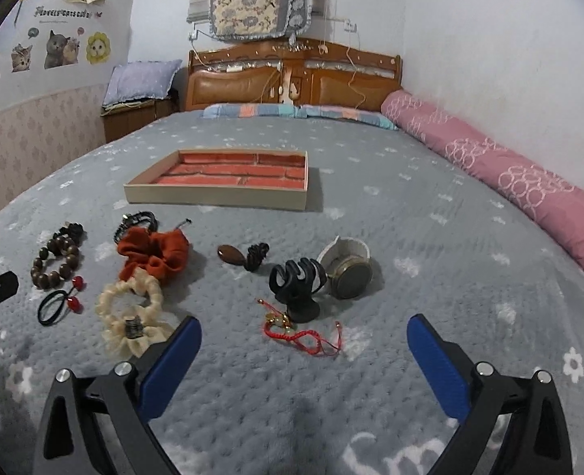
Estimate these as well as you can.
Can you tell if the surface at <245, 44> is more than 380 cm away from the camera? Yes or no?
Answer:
No.
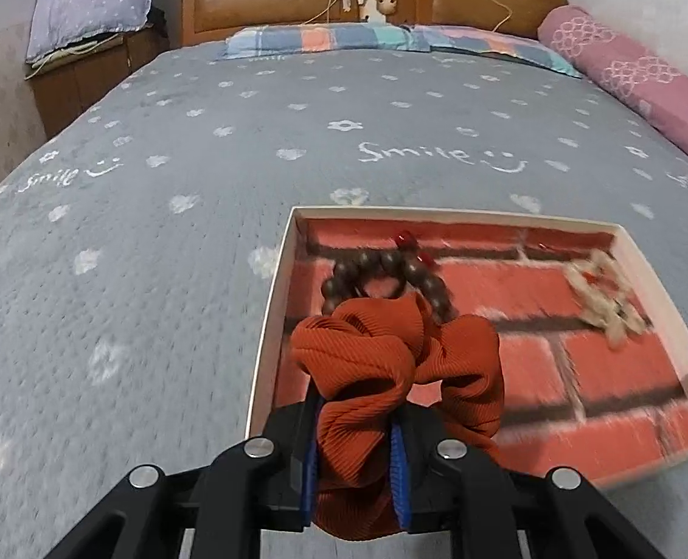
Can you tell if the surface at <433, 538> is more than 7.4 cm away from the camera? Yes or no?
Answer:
Yes.
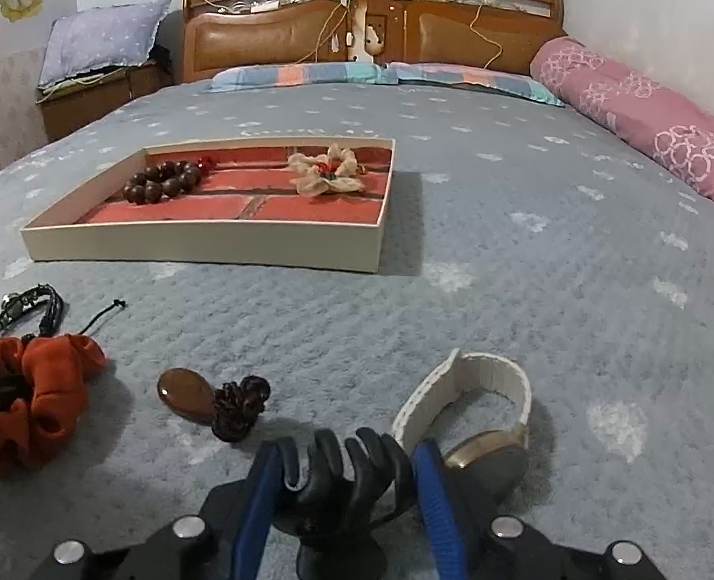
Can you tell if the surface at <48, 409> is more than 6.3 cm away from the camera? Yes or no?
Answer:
Yes.
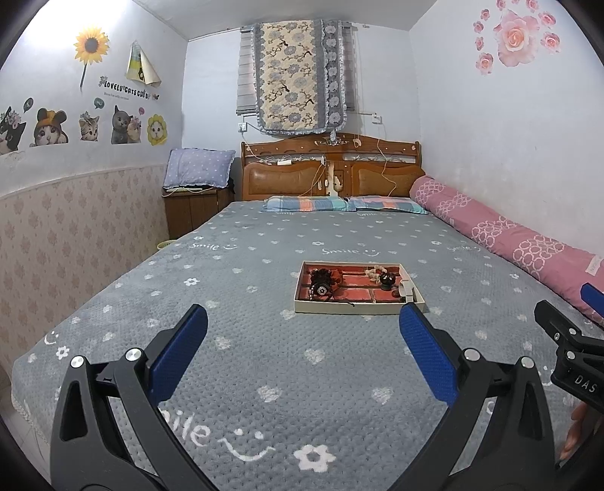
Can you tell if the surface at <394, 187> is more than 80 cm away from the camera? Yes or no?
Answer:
Yes.
